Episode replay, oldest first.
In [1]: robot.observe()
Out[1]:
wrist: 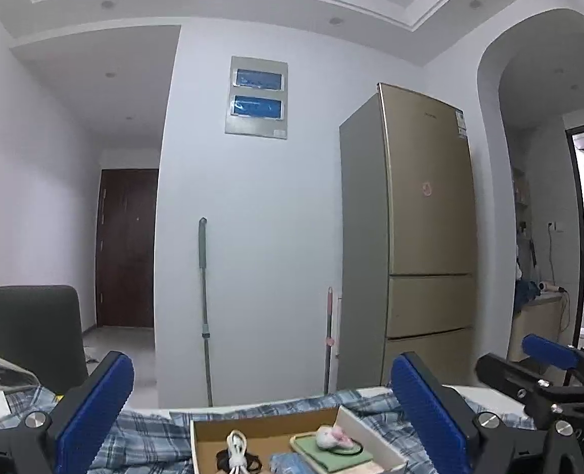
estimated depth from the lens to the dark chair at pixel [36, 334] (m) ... 0.71
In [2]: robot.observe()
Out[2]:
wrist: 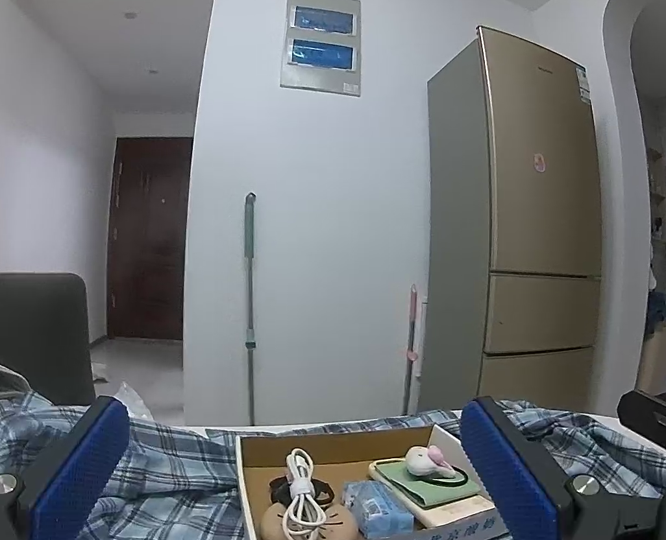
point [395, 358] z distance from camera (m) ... 1.58
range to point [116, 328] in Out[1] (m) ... 3.52
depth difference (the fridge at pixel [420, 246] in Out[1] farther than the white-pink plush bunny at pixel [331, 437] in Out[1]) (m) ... 0.86
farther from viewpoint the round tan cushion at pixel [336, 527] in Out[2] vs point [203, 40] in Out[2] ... point [203, 40] in Out[2]
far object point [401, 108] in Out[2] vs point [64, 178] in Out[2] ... point [64, 178] in Out[2]
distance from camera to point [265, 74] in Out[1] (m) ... 1.59
